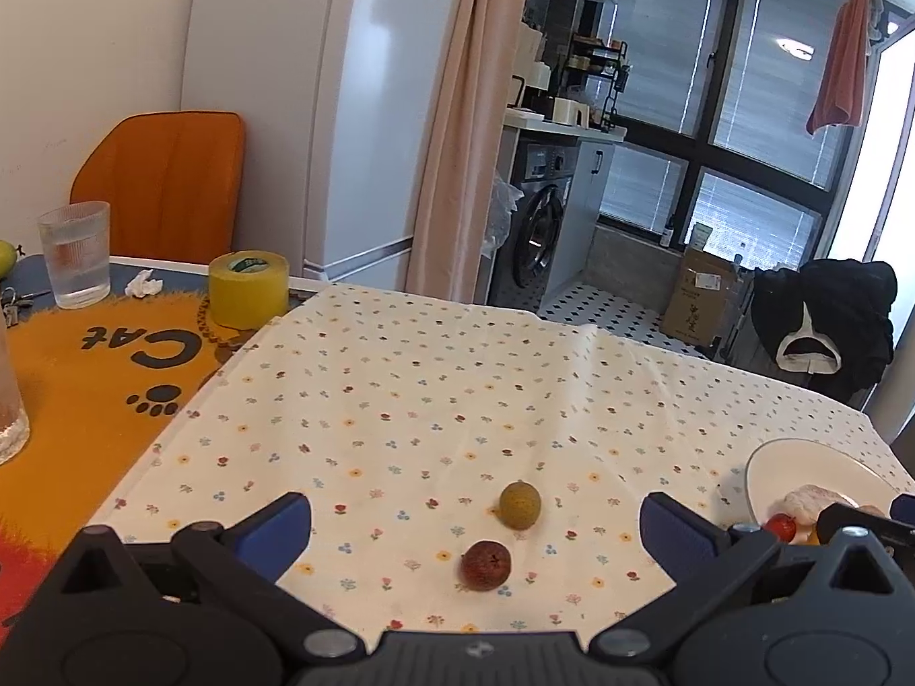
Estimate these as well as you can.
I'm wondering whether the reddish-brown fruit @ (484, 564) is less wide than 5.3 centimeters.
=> yes
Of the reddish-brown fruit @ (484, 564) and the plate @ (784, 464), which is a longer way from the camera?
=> plate
